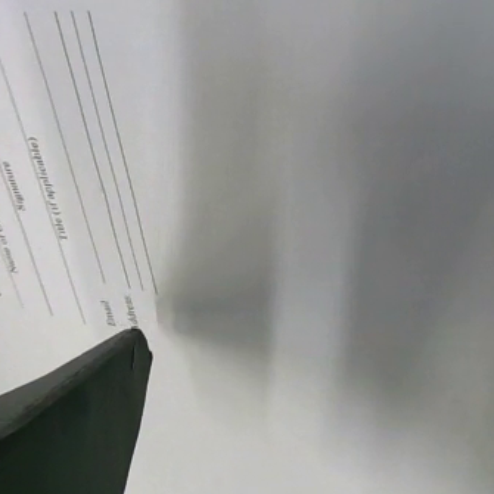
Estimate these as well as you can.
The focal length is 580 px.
whats the distance gripper tips -> the top sheet near (320, 142)
(Unit: inches)
2.1 in.
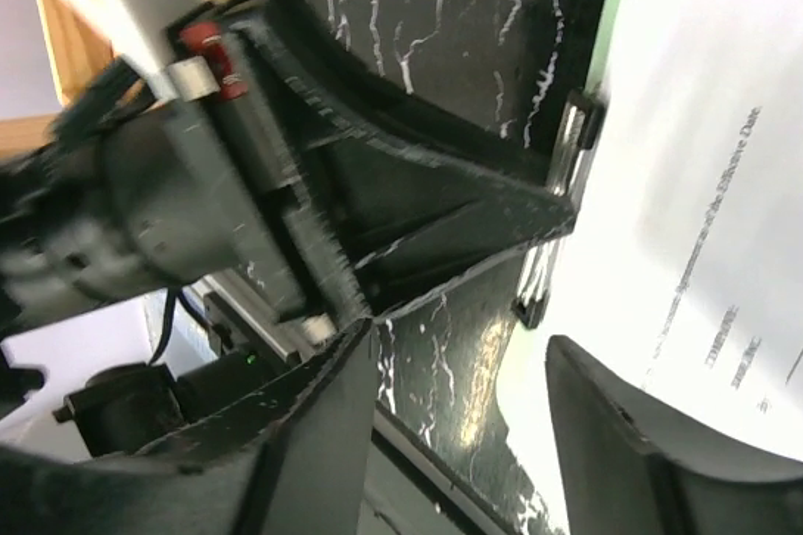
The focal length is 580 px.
whats the distance gripper tips -> the files near (781, 131)
(Unit: inches)
4.4 in.
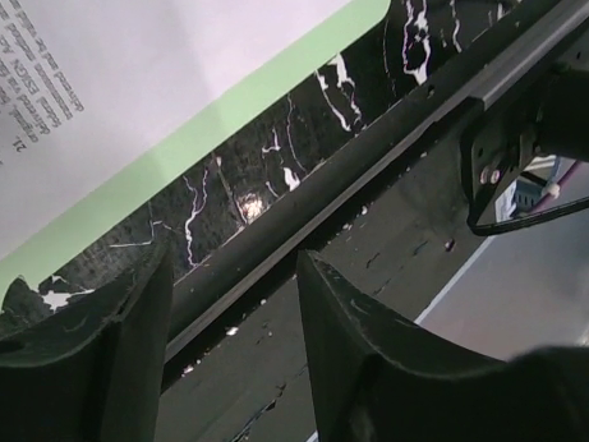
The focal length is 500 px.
whats the distance gripper tips -> the metal rail near (371, 160)
(Unit: inches)
5.9 in.
